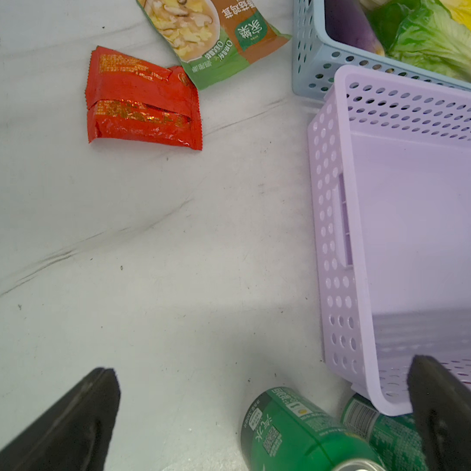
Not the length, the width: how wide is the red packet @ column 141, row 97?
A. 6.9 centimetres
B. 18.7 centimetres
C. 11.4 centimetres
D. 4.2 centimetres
A

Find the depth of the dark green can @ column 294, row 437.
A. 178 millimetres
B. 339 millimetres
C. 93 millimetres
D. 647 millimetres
A

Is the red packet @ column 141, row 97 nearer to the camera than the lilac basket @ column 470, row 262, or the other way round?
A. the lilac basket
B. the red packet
B

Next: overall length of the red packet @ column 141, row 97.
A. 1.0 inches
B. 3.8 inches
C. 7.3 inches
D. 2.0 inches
B

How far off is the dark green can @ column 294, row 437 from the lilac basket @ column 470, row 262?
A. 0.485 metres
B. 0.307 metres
B

